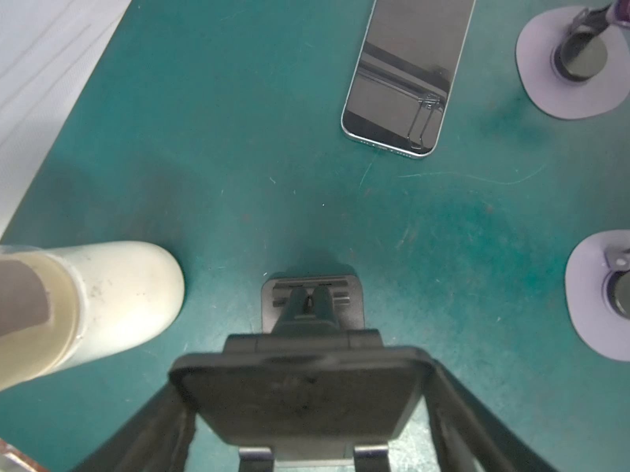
the point at x=407, y=434 depth (inches): 7.3
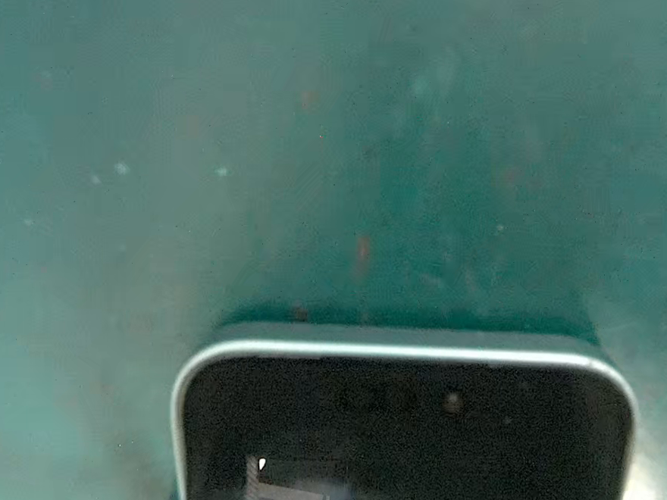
the point at x=117, y=392 depth (inches): 3.6
